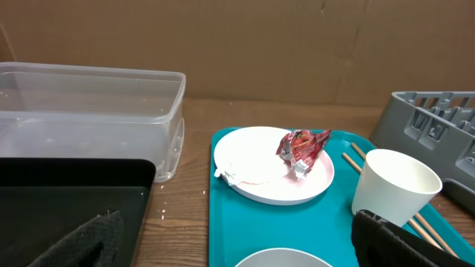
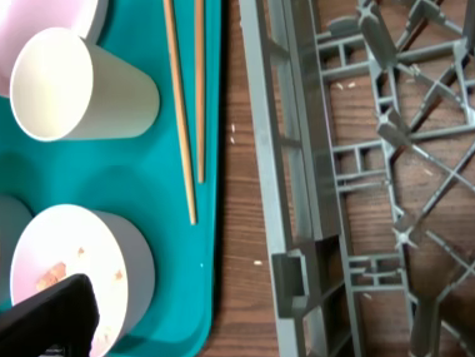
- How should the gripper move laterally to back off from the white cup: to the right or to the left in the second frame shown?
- Right
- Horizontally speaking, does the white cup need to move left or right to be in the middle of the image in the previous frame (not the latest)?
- Left
